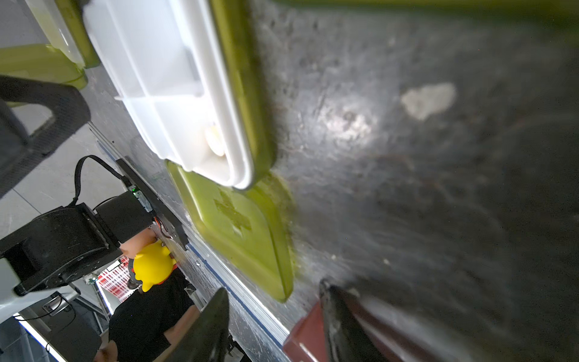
- From this vantage point, how far off is pixel (99, 217)?
- The camera sees pixel (99, 217) at a depth of 0.291 m.
- Distance of pixel (185, 156) from camera < 0.05 m? Write 1 for yes and 0 for no.
- 0
- What's the camera's distance to pixel (440, 303)?
- Along the camera's viewing axis, pixel (440, 303) is 0.058 m out.
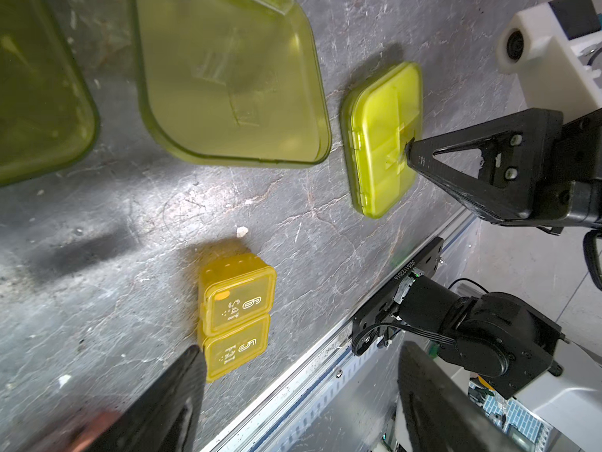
- From this vantage point, how far off is pixel (223, 208)?
- The camera sees pixel (223, 208) at a depth of 0.137 m.
- Distance of pixel (167, 235) from camera < 0.24 m? Write 1 for yes and 0 for no.
- 1
- What's the camera's distance to pixel (88, 216)?
- Along the camera's viewing axis, pixel (88, 216) is 0.100 m out.
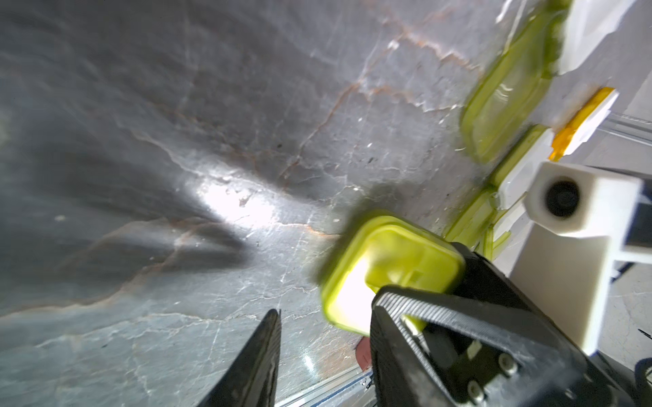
- From this vantage point, how far off is pixel (357, 345)?
- The camera sees pixel (357, 345) at a depth of 0.282 m.
- Distance of pixel (583, 87) from camera < 0.2 m? Write 1 for yes and 0 for no.
- 0
- What's the camera's distance to pixel (178, 292)?
- Along the camera's viewing axis, pixel (178, 292) is 0.086 m out.
